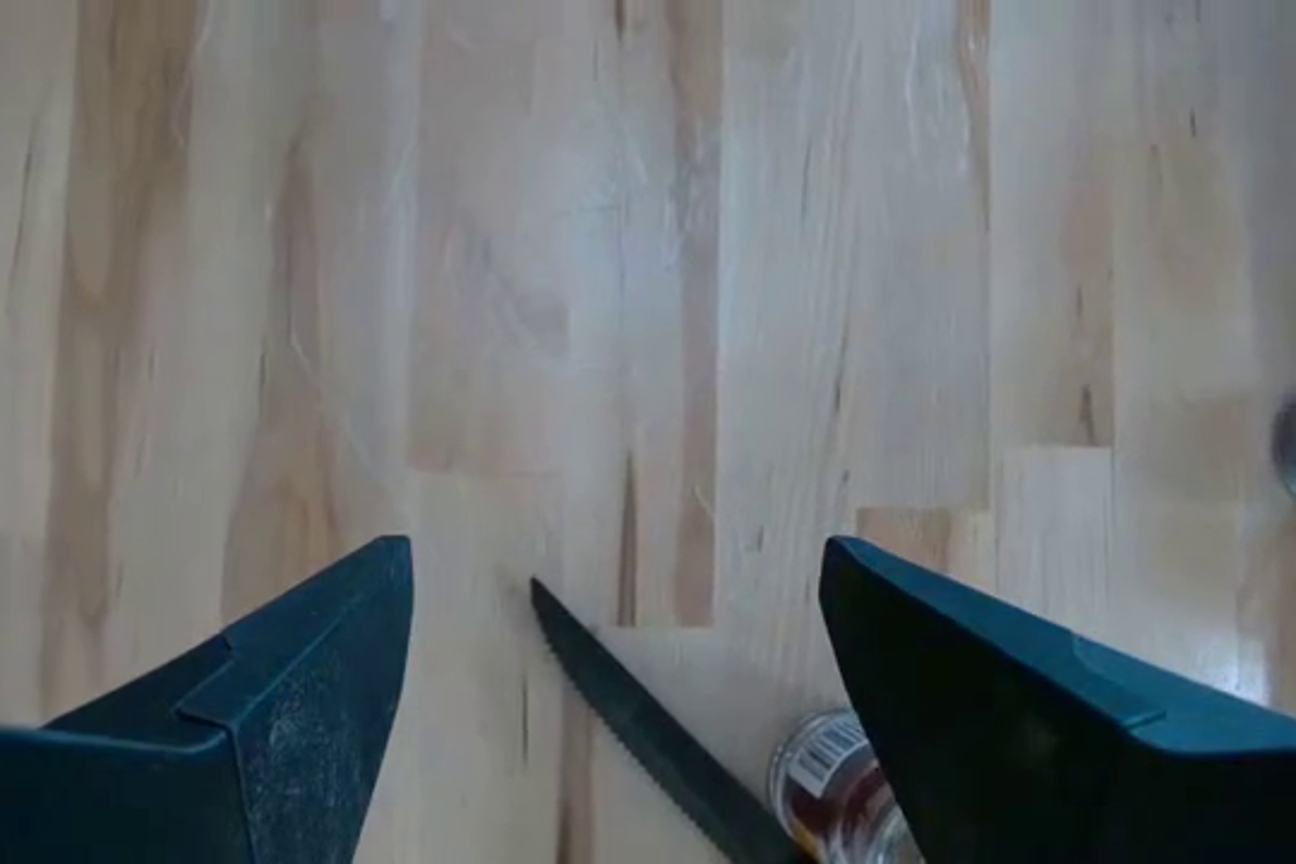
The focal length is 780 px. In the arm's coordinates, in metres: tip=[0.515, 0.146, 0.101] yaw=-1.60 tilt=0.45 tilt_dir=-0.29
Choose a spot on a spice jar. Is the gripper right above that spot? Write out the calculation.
Spice jar: at (829, 790)
Spot straight below the gripper: (538, 527)
Gap right in the image ~ 0.071 m
Gap up in the image ~ -0.065 m
Image right, in the arm's axes = (cos(yaw), sin(yaw)) = (cos(-1.60), sin(-1.60)) = (-0.029, -1.000)
Image up, in the arm's axes = (-sin(yaw), cos(yaw)) = (1.000, -0.029)
Move = gap right * image right + gap up * image up = 0.071 * (-0.029, -1.000) + (-0.065) * (1.000, -0.029) = (-0.067, -0.069) m
Target = tip + move = (0.515, 0.146) + (-0.067, -0.069) = (0.448, 0.077) m
Distance to move = sqrt((-0.067)**2 + (-0.069)**2) = 0.096 m
Lined up (within 0.02 m)? 0.096 >= 0.02, so no
